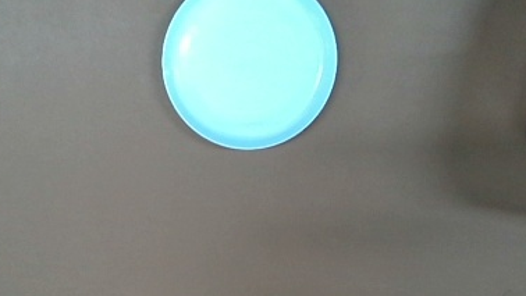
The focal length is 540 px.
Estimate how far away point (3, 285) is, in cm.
66.1
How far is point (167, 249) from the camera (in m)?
0.64
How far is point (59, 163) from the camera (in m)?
0.62
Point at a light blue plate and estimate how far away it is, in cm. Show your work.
Location: (249, 53)
Edges: (163, 60), (336, 60)
Apparent size = 336 - 163 = 173 px
Actual size ≈ 18.4 cm
Depth = focal length · actual size / apparent size = 540 · 18.4 / 173 = 57.4 cm
